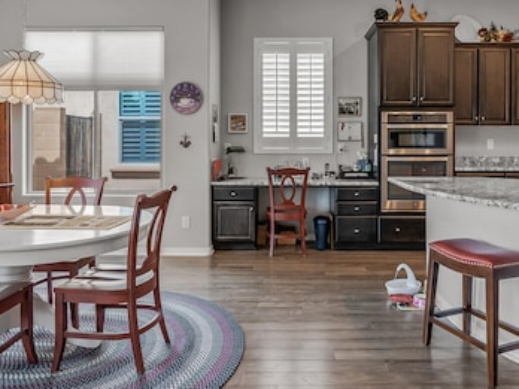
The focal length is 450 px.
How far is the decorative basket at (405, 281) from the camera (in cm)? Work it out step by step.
Edges: (385, 283), (421, 283)
Physical size ≈ 27.5 cm
Apparent size = 421 − 385 = 36 px
Distance from the camera = focal length × physical size ÷ apparent size = 450 × 27.5 ÷ 36 = 343.8 cm
